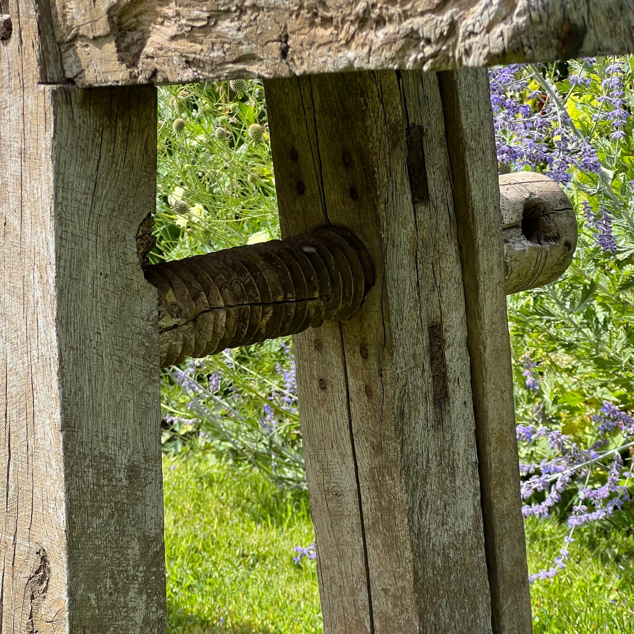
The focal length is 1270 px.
the lavender flower at (x=600, y=226) vs the large wooden screw at (x=330, y=273) closest: large wooden screw
the large wooden screw at (x=330, y=273) width, estimated (m): 0.07
